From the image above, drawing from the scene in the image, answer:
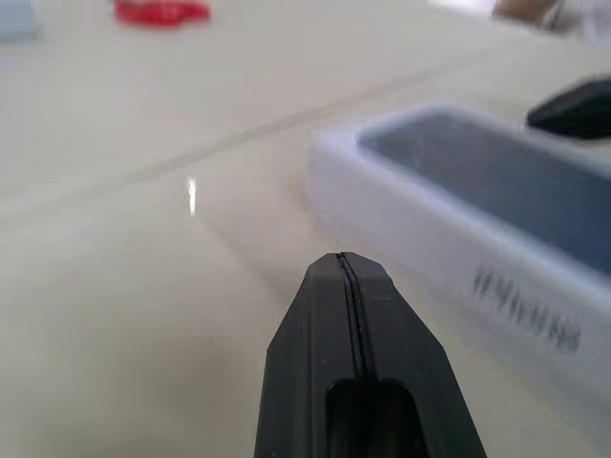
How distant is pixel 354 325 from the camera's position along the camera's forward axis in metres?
0.065

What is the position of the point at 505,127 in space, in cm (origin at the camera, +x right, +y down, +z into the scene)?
(9.4, -4.9, 17.7)

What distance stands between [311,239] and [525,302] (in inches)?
3.20

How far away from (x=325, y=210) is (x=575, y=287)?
8.7 cm

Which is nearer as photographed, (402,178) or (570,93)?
(402,178)

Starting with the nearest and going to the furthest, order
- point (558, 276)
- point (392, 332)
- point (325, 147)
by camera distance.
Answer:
point (392, 332) < point (558, 276) < point (325, 147)

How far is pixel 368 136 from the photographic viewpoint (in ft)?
0.480

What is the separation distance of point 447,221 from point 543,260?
0.026 m

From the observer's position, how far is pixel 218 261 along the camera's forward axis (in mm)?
147

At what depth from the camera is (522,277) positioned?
10.0cm

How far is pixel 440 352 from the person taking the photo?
0.065 m

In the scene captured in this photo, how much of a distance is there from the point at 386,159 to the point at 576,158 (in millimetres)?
90

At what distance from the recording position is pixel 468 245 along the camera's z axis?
4.20 inches

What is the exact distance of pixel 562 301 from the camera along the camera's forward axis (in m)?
0.095

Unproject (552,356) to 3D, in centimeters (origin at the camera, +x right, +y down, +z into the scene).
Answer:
(6.7, 3.4, 10.2)

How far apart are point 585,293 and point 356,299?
0.207 ft

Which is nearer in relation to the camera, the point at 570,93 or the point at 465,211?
the point at 465,211

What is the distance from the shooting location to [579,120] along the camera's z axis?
0.171m

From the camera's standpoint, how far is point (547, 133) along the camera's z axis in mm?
179

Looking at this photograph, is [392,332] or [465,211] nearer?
[392,332]

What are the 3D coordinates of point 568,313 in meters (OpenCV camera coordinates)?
(0.067, 0.021, 0.095)

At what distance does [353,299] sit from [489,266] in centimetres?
5.4

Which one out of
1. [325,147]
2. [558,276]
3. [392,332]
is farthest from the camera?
[325,147]
